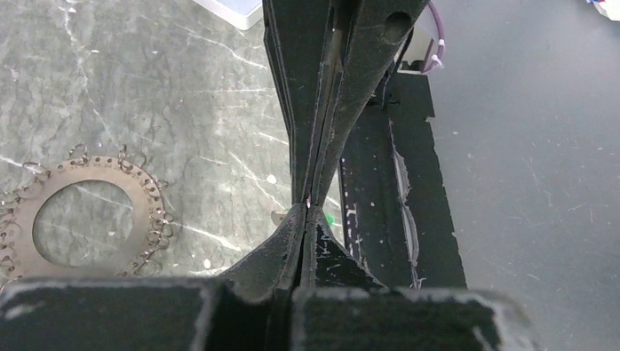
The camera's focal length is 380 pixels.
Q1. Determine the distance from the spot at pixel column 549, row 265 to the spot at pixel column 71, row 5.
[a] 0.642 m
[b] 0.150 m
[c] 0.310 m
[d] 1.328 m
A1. a

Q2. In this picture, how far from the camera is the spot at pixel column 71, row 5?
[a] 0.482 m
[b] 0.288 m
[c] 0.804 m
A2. a

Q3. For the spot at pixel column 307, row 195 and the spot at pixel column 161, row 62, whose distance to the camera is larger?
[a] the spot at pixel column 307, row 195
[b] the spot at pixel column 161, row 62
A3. b

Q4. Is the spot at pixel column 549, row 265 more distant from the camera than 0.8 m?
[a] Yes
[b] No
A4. b

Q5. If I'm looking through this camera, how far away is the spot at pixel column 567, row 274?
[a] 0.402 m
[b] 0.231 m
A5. a

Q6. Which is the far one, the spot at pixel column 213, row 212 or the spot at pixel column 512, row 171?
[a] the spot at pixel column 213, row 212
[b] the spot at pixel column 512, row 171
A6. b

